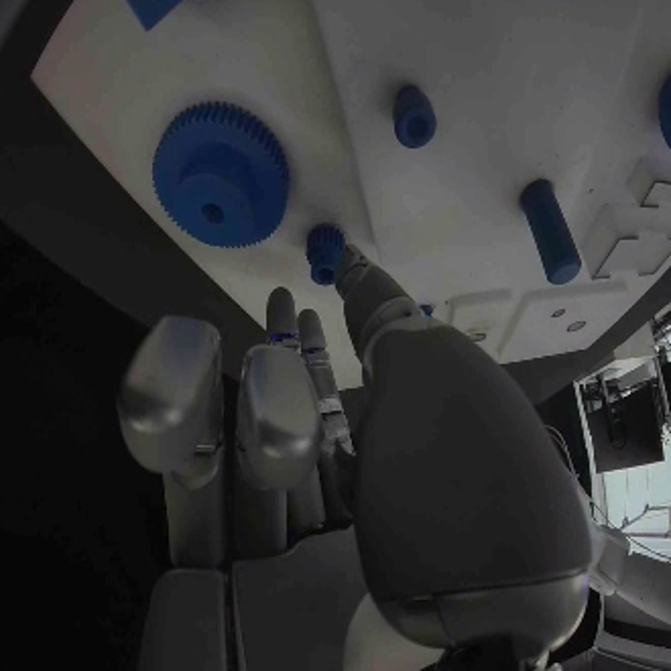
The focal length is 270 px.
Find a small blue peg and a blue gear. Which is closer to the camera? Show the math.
Small blue peg: at (324, 251), depth ≈ 13.4 cm
Blue gear: at (216, 175), depth ≈ 8.3 cm
Comparison: 8.3 < 13.4
Answer: blue gear
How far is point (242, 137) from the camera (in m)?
0.08
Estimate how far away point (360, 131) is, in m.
0.08
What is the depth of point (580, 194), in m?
0.12
